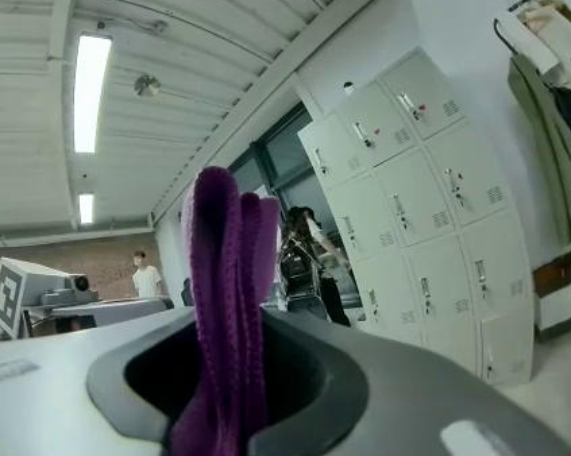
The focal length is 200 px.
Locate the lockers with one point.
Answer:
(425, 219)

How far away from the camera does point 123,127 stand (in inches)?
63.81

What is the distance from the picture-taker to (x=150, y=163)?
2.491 m

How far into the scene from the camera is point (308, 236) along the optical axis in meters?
1.711

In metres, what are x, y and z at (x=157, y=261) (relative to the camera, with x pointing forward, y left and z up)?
(4.471, 3.182, -0.908)

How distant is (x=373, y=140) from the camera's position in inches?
42.48

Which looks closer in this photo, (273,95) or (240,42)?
(240,42)

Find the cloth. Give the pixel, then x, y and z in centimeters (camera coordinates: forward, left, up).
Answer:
(227, 259), at (7.6, 2.2, -1.3)

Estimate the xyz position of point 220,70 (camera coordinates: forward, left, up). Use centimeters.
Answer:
(158.2, 56.0, 153.8)

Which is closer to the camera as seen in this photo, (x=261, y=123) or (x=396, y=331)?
(x=396, y=331)

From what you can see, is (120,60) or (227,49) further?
(227,49)

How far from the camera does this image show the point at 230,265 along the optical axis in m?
0.076

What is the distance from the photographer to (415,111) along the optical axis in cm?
92.2

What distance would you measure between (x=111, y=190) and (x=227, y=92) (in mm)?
2611

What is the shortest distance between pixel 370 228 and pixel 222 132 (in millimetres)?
2169

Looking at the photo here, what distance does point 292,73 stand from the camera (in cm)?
172.8

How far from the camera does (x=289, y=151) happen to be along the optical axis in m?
2.429

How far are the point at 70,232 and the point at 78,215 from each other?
2.216 ft

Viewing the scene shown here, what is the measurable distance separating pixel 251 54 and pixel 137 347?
2.270 m
